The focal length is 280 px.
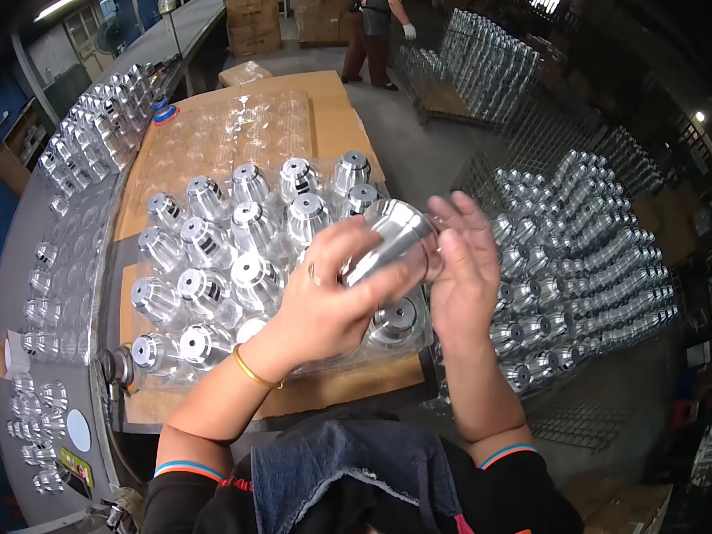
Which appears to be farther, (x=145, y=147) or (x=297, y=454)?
(x=145, y=147)

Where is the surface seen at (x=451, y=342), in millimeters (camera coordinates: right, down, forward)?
(90, 70, 240)

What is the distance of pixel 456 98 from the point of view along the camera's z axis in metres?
2.35

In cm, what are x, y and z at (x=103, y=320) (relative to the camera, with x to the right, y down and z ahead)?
(-67.3, 12.6, 49.0)

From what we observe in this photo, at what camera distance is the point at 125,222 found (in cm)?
59.8

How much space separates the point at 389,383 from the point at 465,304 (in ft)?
1.19

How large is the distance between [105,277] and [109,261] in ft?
0.18

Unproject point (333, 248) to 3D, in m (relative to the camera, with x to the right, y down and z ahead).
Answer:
(-0.015, -0.012, 0.186)

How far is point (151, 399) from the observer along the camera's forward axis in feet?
1.41

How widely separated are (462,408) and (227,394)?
0.26 m

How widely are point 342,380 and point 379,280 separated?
1.257 ft

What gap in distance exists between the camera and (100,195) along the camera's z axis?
24.21 inches

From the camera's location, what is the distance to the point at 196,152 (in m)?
0.70

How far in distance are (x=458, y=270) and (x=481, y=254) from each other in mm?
41

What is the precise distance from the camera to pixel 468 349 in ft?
0.75

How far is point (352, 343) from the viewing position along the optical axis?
0.772ft

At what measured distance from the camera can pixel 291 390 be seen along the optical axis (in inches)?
18.82

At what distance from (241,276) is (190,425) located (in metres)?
0.25

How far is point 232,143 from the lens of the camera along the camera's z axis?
0.73 metres
